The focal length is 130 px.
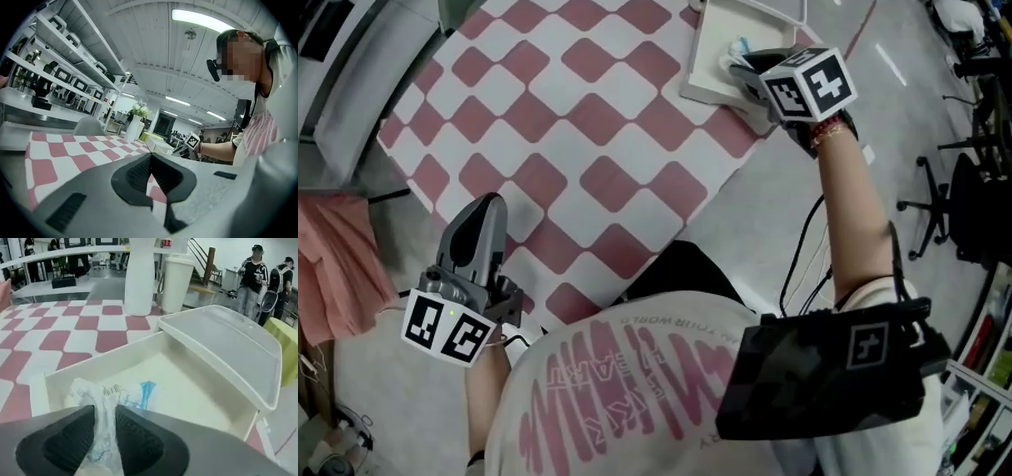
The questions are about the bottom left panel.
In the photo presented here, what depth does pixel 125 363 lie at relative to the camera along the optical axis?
0.619ft

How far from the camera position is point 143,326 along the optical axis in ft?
1.16

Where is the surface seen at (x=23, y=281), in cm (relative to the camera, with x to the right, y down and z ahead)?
(-269.7, -173.5, 158.1)

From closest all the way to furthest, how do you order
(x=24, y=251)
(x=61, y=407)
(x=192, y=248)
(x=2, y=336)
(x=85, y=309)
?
(x=61, y=407) < (x=2, y=336) < (x=85, y=309) < (x=24, y=251) < (x=192, y=248)

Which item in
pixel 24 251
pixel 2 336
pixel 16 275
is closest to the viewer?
pixel 2 336

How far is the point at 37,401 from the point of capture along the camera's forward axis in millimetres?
83

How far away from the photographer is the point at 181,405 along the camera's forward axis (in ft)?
0.59

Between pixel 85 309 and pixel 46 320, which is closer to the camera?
pixel 46 320

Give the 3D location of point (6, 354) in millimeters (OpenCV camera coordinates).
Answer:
(-324, 5, 170)

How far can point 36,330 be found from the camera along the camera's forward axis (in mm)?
255

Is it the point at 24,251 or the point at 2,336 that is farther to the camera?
the point at 24,251

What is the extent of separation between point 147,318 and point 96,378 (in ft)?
0.93

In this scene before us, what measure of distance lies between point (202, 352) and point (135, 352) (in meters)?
0.09

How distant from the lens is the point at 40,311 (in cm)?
33.2

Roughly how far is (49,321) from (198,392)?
0.42 m

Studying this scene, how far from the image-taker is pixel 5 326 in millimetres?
232

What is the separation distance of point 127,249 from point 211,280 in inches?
209.79

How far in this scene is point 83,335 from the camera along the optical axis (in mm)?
277

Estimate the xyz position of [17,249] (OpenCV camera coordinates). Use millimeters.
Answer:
(-5511, -5057, 2375)

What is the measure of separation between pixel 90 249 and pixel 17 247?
21.951 ft

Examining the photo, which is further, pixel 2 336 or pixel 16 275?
pixel 16 275

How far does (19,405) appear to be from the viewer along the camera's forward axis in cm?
12.3

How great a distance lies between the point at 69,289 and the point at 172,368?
1337 mm
